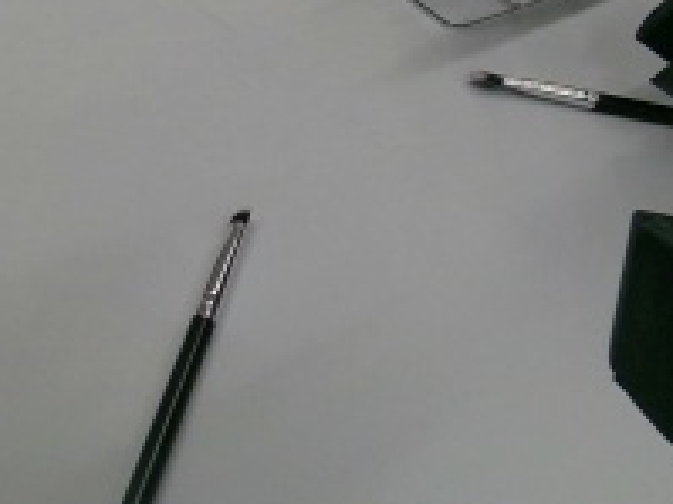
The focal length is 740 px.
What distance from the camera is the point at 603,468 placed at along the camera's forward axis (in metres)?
0.22

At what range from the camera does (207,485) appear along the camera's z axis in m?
0.20

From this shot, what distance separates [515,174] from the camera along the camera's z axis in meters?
0.30

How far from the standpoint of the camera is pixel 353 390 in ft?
0.73

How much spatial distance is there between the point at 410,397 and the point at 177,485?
0.07 m

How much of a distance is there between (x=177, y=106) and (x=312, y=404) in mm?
142

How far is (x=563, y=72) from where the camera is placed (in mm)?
348

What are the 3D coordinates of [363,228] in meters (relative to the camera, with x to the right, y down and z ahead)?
(0.009, -0.009, 0.265)

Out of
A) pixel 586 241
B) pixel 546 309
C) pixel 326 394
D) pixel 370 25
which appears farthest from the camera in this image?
pixel 370 25

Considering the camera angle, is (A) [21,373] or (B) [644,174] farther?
(B) [644,174]

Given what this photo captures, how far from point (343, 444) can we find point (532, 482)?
5.1 centimetres

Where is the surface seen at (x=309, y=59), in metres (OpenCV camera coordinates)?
(-0.013, -0.087, 0.328)

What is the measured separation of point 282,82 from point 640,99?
158 millimetres

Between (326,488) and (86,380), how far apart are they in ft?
0.24

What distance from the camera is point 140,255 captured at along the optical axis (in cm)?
24.1

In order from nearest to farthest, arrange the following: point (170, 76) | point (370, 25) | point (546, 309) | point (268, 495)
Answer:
point (268, 495)
point (546, 309)
point (170, 76)
point (370, 25)

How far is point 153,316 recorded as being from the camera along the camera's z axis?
0.743 ft

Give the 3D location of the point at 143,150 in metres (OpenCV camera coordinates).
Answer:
(-0.074, -0.039, 0.274)

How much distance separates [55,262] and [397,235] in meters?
0.12

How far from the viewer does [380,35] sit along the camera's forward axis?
350 mm

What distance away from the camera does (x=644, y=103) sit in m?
0.33

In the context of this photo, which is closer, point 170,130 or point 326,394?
point 326,394

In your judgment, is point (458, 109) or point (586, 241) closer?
point (586, 241)
